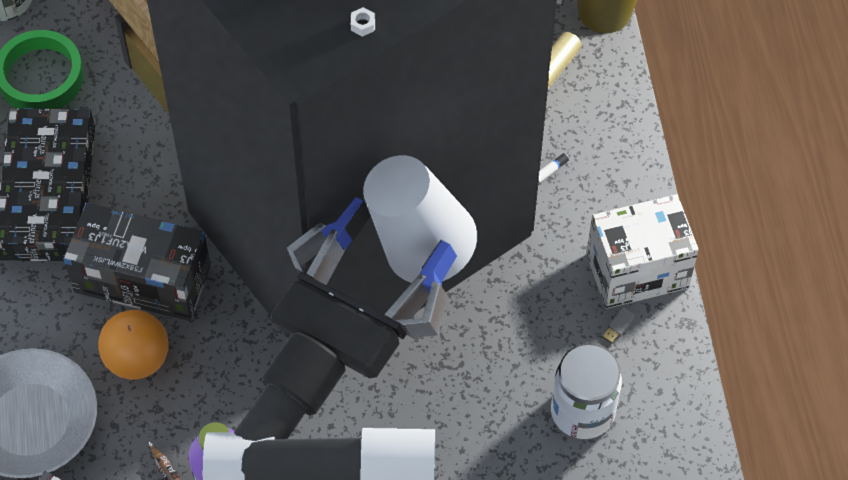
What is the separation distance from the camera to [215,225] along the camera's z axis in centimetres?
219.1

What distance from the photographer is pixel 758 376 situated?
3202 mm

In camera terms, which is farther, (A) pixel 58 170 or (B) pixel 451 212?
(A) pixel 58 170

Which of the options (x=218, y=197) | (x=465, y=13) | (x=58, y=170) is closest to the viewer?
(x=465, y=13)

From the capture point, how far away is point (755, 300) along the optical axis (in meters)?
3.26

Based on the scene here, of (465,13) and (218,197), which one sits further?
(218,197)

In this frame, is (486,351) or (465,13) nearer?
(465,13)

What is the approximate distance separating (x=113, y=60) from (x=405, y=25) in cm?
69.1

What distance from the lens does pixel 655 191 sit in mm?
2280

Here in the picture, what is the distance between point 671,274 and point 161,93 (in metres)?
0.56

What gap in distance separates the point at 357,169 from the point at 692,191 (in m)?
1.56

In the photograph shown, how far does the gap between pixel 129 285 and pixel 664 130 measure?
56.73 inches

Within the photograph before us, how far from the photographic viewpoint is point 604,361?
2076mm

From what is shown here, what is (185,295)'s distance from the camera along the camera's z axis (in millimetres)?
2153

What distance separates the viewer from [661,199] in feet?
7.14

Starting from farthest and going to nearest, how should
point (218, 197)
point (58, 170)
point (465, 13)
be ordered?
1. point (58, 170)
2. point (218, 197)
3. point (465, 13)

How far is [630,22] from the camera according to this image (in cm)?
238.5

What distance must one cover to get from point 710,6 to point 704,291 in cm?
53.7

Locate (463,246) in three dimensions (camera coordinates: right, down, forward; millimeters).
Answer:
(35, 6, 1883)

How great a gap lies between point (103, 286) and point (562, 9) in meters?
0.61

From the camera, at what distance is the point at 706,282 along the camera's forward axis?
3.28m

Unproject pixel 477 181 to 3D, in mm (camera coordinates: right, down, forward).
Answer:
(52, -57, 2058)

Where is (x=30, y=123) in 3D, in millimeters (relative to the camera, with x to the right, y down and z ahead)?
(-424, -126, 2274)
